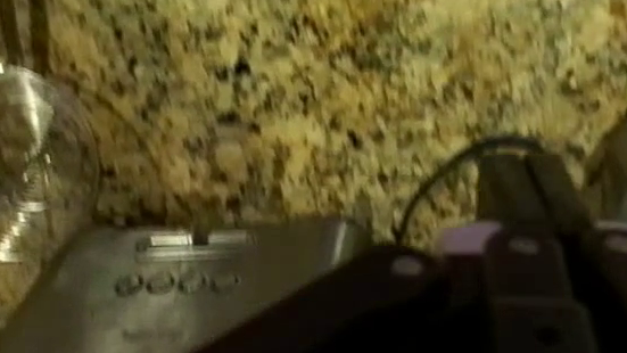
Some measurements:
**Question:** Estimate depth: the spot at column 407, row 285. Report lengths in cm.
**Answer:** Close to 11.9 centimeters.

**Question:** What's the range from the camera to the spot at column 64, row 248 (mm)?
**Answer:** Estimated at 675 millimeters.

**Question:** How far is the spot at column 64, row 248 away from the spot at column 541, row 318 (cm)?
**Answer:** Estimated: 61.6 centimeters.

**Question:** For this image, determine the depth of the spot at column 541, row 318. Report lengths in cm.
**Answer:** It's 10.2 centimeters away.

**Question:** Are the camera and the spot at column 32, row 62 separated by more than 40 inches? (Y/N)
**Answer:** N

